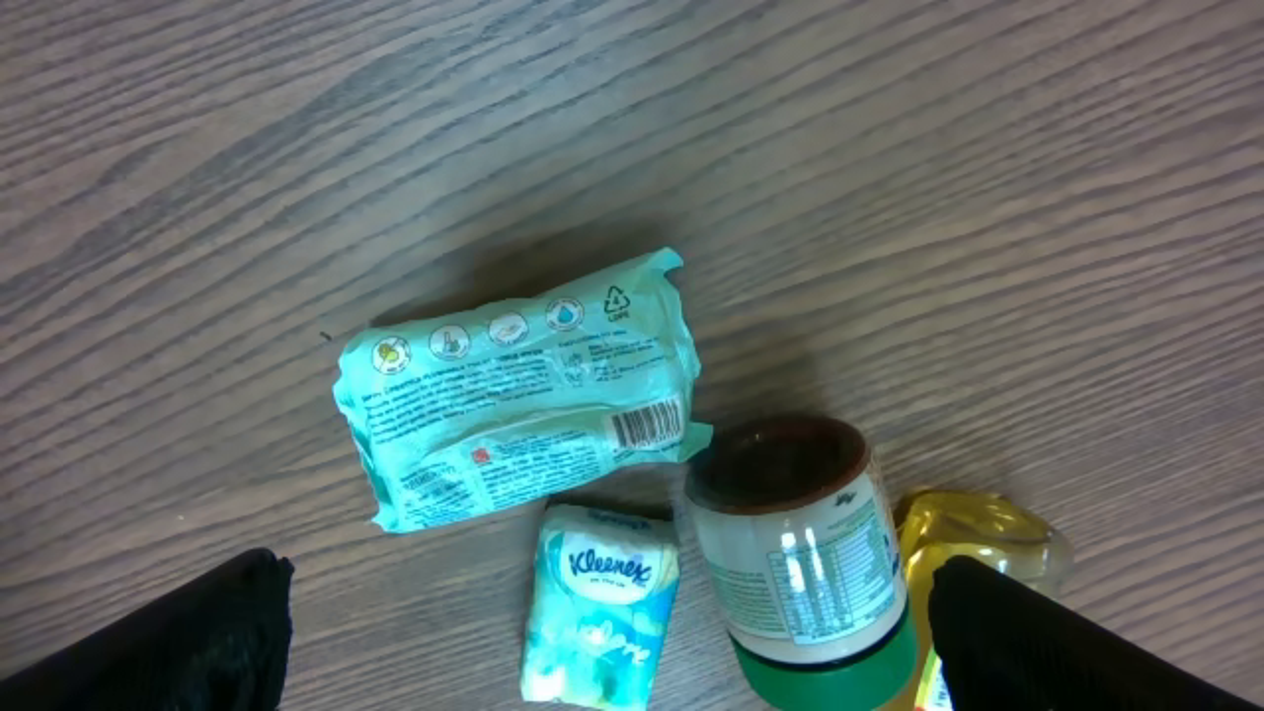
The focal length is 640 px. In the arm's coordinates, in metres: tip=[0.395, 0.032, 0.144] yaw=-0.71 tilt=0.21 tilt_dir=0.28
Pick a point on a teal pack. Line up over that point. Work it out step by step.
Teal pack: at (518, 413)
Spot straight below the gripper: (585, 361)
Gap right in the picture ~ -0.023 m
Gap up in the picture ~ -0.018 m
Picture right, in the arm's axes = (cos(yaw), sin(yaw)) = (cos(-0.71), sin(-0.71)) = (0.758, -0.652)
Picture up, in the arm's axes = (-sin(yaw), cos(yaw)) = (0.652, 0.758)
Move = gap right * picture right + gap up * picture up = -0.023 * (0.758, -0.652) + (-0.018) * (0.652, 0.758) = (-0.029, 0.001) m
New position = tip + move = (0.395, 0.032) + (-0.029, 0.001) = (0.366, 0.033) m
Distance to move = sqrt((-0.029)**2 + 0.001**2) = 0.029 m
Lined up already (within 0.02 m)? 0.029 >= 0.02, so no
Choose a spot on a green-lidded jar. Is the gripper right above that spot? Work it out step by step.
Green-lidded jar: at (794, 563)
Spot straight below the gripper: (585, 361)
Gap right in the picture ~ 0.061 m
Gap up in the picture ~ -0.054 m
Picture right, in the arm's axes = (cos(yaw), sin(yaw)) = (cos(-0.71), sin(-0.71)) = (0.758, -0.652)
Picture up, in the arm's axes = (-sin(yaw), cos(yaw)) = (0.652, 0.758)
Move = gap right * picture right + gap up * picture up = 0.061 * (0.758, -0.652) + (-0.054) * (0.652, 0.758) = (0.011, -0.081) m
New position = tip + move = (0.395, 0.032) + (0.011, -0.081) = (0.406, -0.049) m
Distance to move = sqrt(0.011**2 + (-0.081)**2) = 0.082 m
Lined up (within 0.02 m)? 0.082 >= 0.02, so no
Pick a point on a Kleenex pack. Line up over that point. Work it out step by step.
Kleenex pack: at (603, 601)
Spot straight below the gripper: (585, 361)
Gap right in the picture ~ 0.006 m
Gap up in the picture ~ -0.090 m
Picture right, in the arm's axes = (cos(yaw), sin(yaw)) = (cos(-0.71), sin(-0.71)) = (0.758, -0.652)
Picture up, in the arm's axes = (-sin(yaw), cos(yaw)) = (0.652, 0.758)
Move = gap right * picture right + gap up * picture up = 0.006 * (0.758, -0.652) + (-0.090) * (0.652, 0.758) = (-0.054, -0.072) m
New position = tip + move = (0.395, 0.032) + (-0.054, -0.072) = (0.341, -0.040) m
Distance to move = sqrt((-0.054)**2 + (-0.072)**2) = 0.090 m
Lined up already (within 0.02 m)? 0.090 >= 0.02, so no
